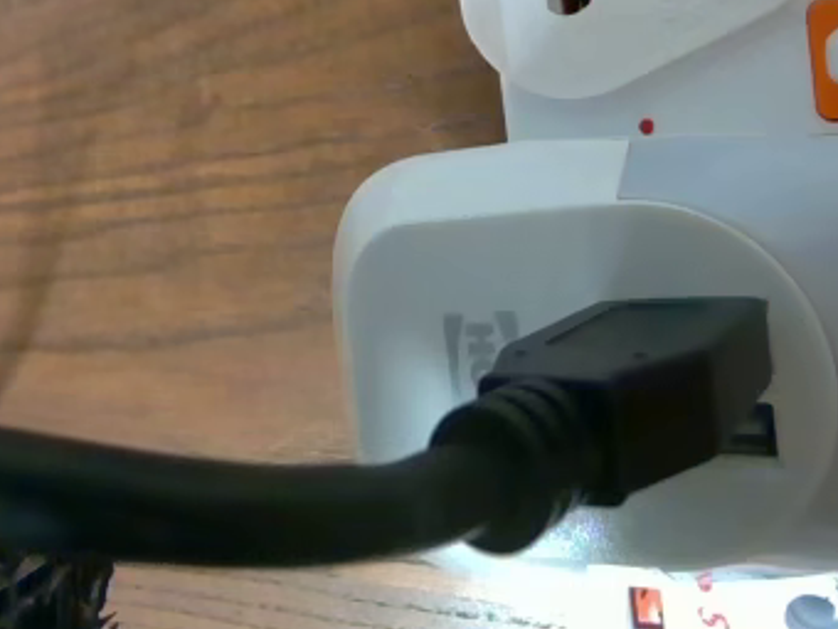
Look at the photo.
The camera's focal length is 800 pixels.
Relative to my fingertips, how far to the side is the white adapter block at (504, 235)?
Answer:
Right: 2 millimeters.
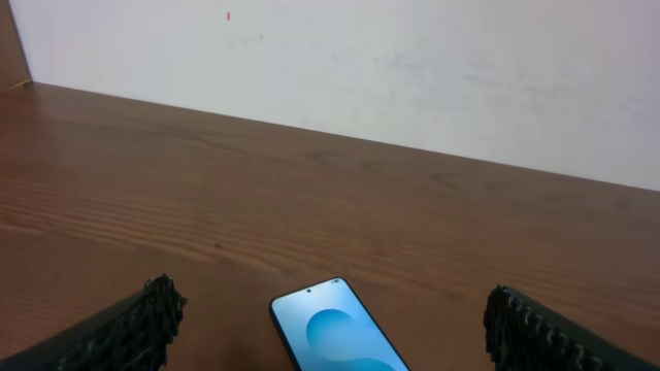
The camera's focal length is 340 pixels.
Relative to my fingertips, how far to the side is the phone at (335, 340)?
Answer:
Right: 3 millimeters.
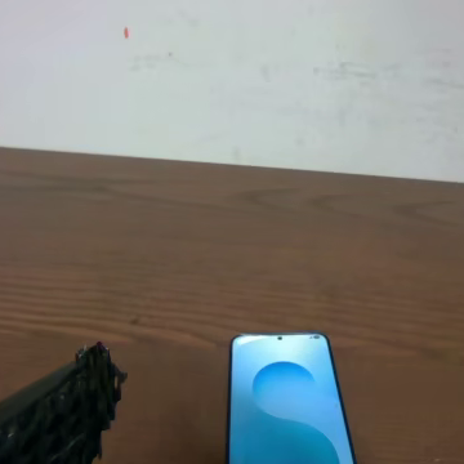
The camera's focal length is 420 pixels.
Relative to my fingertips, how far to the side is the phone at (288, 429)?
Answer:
Left: 4 millimeters.
